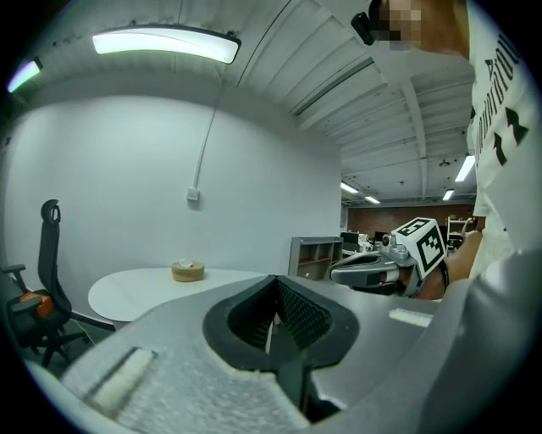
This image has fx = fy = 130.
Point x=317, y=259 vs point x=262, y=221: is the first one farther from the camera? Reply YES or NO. YES
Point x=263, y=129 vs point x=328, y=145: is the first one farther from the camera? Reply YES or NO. NO
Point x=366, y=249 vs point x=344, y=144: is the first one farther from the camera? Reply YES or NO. YES
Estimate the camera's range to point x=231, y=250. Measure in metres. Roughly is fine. 1.1 meters
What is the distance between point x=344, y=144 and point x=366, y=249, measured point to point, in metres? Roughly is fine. 3.0 meters
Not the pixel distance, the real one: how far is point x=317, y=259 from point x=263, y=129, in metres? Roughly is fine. 1.7 meters
